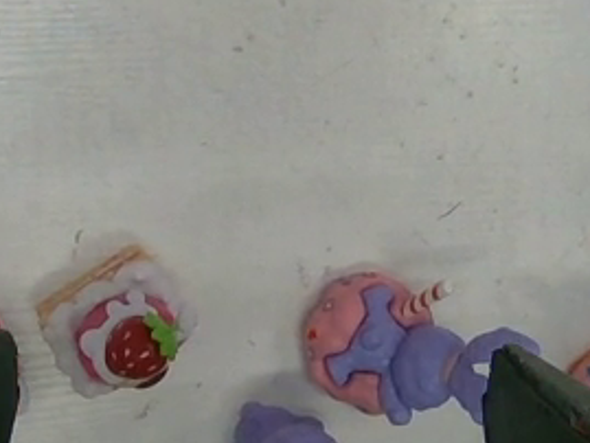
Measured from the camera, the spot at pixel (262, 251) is 0.363 metres away.
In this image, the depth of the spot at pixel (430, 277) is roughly 0.395 metres.
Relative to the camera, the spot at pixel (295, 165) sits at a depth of 0.364 metres.
